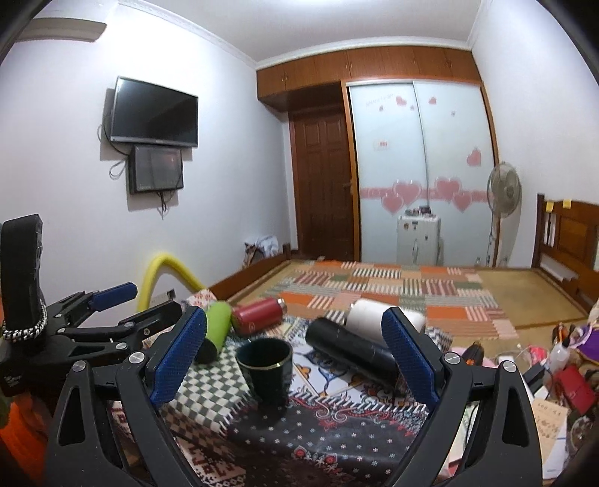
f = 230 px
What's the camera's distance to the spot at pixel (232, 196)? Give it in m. Estimated at 2.07 m.
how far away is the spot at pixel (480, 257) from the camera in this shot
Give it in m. I'd say 1.76 m.
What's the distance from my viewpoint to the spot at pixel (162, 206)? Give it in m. I'd say 1.36 m.
